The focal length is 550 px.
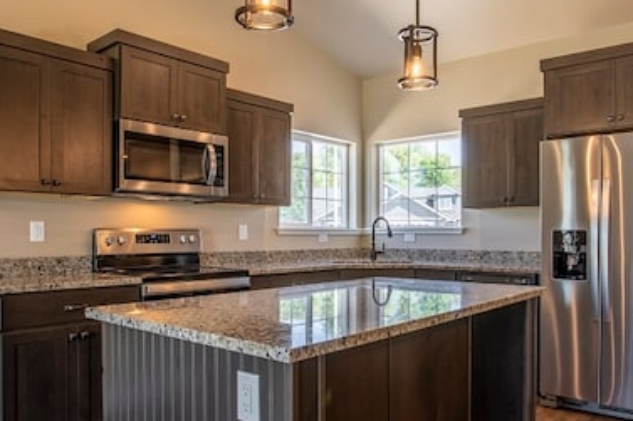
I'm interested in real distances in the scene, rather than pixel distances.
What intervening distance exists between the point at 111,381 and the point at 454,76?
13.1 feet

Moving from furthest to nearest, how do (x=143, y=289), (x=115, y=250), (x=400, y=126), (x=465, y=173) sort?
(x=400, y=126) > (x=465, y=173) > (x=115, y=250) > (x=143, y=289)

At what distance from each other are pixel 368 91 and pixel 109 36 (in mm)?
2754

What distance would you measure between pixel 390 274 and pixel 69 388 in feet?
8.03

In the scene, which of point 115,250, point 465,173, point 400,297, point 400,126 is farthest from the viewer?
point 400,126

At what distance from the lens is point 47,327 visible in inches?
113

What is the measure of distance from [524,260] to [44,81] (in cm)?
356

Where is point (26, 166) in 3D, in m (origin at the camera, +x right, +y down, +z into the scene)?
(-1.52, -0.23, 3.11)

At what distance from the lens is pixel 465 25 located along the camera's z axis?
4362mm

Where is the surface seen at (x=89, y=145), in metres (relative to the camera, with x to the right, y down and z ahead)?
(-1.29, -0.37, 3.36)

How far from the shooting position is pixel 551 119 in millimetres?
3615

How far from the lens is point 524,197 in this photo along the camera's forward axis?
4056mm

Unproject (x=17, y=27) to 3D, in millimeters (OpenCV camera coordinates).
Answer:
(-1687, -1040, 3387)

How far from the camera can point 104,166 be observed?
3.42 meters

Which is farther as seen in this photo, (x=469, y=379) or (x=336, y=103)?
(x=336, y=103)

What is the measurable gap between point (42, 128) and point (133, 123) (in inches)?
19.1

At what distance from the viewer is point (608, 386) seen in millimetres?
3215

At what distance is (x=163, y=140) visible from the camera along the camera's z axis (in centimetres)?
363

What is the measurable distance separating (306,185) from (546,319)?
2.48 meters

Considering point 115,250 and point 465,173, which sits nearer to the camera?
point 115,250

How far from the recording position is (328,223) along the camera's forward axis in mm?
5316

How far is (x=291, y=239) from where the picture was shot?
4873 mm
